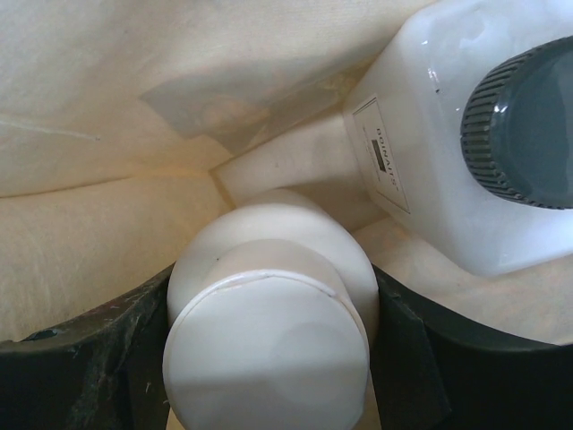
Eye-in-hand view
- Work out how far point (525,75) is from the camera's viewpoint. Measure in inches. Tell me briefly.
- It's roughly 2.8 in from the lens.
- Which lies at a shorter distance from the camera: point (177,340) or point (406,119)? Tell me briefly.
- Should be point (177,340).
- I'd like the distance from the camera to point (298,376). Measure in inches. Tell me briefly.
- Somewhere near 2.9 in.
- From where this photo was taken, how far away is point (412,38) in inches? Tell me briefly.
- The camera is 3.5 in from point (412,38).
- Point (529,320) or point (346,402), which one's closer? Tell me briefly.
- Point (346,402), I think.
